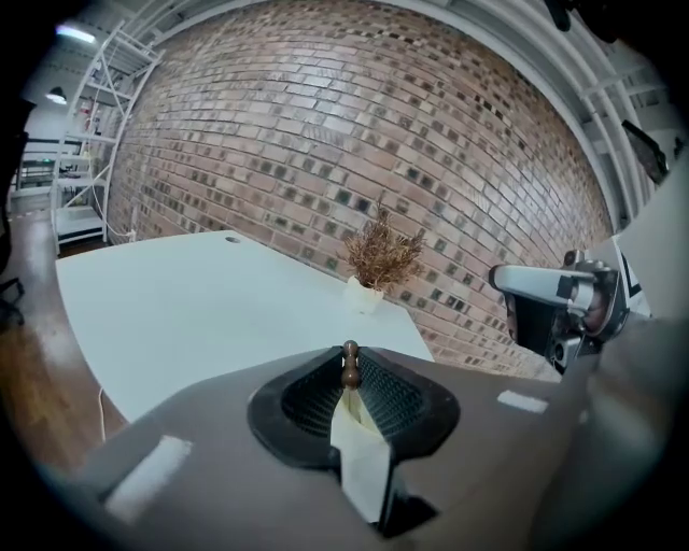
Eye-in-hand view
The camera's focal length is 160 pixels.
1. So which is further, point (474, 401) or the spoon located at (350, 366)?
the spoon located at (350, 366)
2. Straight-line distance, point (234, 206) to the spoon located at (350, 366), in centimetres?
74.4 centimetres
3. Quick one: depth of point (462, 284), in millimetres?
605 millimetres
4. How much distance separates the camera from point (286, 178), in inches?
21.1 inches
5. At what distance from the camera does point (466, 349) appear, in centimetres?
69.1 centimetres
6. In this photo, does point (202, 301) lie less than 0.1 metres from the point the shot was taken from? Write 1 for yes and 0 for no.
0
